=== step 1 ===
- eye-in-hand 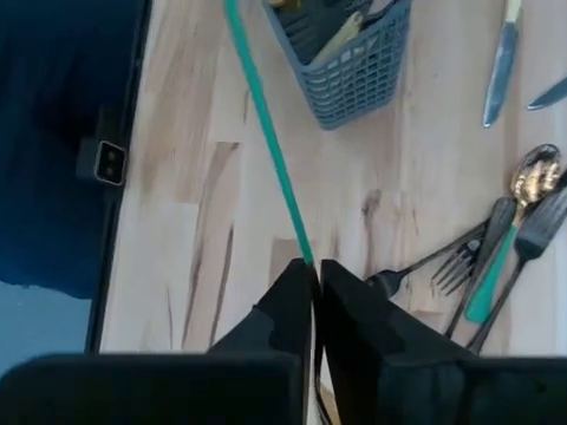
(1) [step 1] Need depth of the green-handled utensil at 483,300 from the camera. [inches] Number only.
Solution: 14
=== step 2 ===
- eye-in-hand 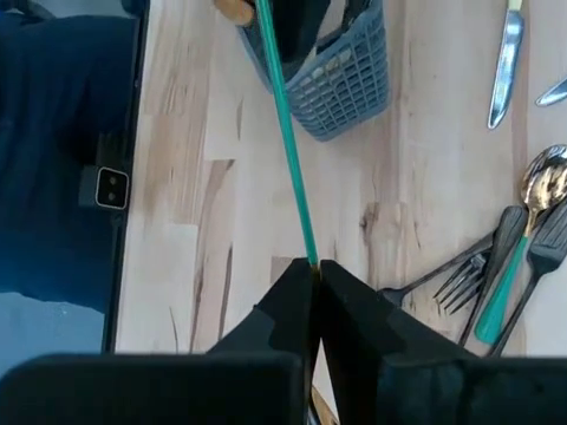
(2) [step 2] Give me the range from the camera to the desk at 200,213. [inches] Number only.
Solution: 17
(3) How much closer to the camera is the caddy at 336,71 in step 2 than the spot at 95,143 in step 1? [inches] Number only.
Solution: 5
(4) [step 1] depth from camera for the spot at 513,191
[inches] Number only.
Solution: 14
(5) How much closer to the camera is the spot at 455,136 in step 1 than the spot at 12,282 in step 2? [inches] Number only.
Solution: 11
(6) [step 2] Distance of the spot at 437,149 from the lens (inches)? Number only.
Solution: 14
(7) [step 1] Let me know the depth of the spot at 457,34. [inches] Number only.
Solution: 16
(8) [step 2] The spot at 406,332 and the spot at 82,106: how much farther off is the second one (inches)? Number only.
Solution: 23
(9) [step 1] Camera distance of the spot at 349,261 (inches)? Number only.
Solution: 15
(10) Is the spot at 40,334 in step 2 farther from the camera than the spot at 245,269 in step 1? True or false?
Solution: True.
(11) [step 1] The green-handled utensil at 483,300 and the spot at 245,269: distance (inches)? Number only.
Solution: 9
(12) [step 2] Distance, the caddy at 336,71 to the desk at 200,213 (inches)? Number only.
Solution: 9
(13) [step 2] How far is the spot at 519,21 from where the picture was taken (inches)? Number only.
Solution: 14
